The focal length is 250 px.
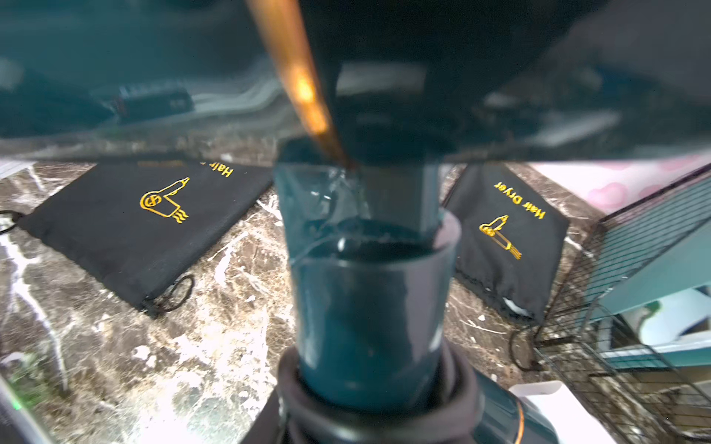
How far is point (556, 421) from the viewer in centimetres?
24.9

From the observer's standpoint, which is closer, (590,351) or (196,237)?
(196,237)

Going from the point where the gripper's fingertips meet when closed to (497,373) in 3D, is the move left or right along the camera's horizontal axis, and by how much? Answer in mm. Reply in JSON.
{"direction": "right", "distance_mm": 183}

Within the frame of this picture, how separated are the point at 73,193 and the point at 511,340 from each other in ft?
1.974

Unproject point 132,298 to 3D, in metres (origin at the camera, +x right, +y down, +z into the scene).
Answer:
(-0.225, 0.072, 0.253)

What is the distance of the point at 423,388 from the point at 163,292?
329mm

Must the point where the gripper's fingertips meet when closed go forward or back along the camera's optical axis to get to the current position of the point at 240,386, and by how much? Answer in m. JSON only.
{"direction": "forward", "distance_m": 0.167}

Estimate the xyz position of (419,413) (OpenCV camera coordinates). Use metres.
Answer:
(0.016, 0.043, 0.060)

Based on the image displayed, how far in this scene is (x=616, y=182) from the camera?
48.2 centimetres

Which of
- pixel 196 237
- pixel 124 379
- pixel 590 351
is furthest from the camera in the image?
pixel 590 351

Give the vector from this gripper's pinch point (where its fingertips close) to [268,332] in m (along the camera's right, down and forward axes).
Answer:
(-0.099, 0.069, 0.194)

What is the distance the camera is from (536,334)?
34.5cm

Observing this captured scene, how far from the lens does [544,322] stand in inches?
14.05

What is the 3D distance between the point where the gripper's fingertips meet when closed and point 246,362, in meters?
0.231

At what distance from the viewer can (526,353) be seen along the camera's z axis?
333mm

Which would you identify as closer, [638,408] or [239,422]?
[239,422]

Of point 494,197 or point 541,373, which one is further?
point 494,197

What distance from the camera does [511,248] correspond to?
0.396m

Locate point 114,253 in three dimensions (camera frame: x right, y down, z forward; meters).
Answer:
(-0.277, 0.033, 0.288)

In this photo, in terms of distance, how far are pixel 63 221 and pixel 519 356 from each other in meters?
0.594

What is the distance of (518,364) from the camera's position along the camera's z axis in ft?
1.066

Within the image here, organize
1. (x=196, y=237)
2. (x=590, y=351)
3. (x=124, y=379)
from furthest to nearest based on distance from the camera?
(x=590, y=351)
(x=196, y=237)
(x=124, y=379)

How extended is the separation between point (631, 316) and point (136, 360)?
0.543 meters

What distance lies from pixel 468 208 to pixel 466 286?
124 mm

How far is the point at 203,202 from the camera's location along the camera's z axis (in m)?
0.340

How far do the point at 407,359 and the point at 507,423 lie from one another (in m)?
0.261

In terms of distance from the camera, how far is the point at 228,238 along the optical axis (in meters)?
0.333
